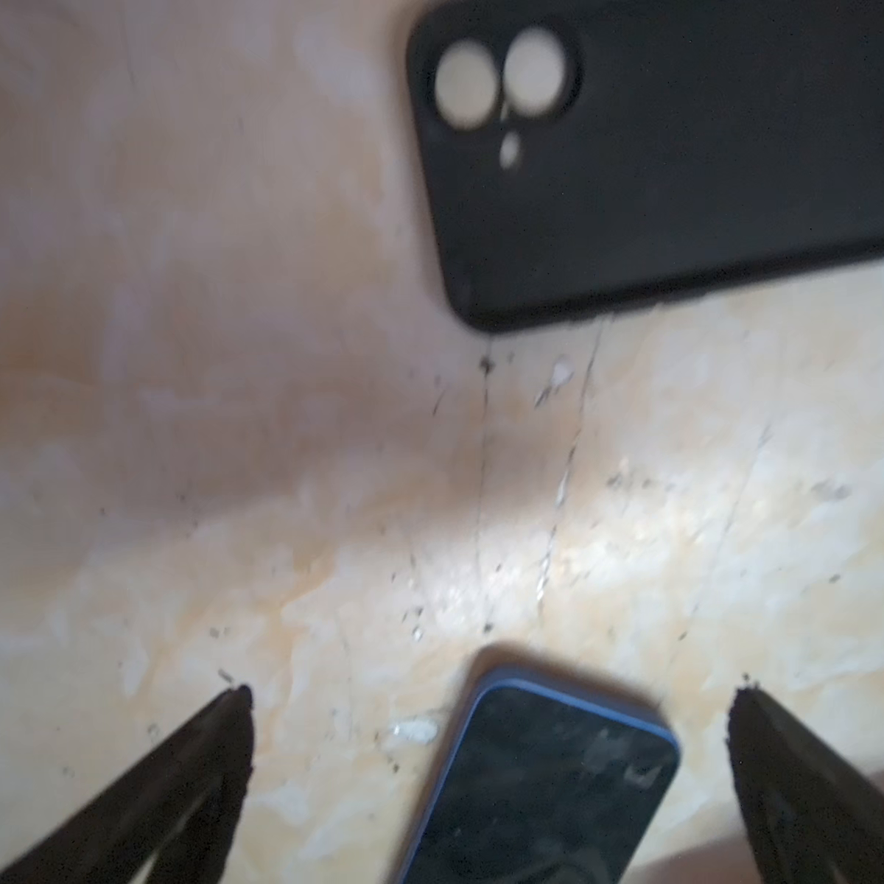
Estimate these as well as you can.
(1) Figure out the distance from the fingertips to the black phone case seen at (758, 139).
Solution: roughly 0.150 m
(2) Figure out the distance from the fingertips to the slim phone seen at (562, 759).
Solution: roughly 0.081 m
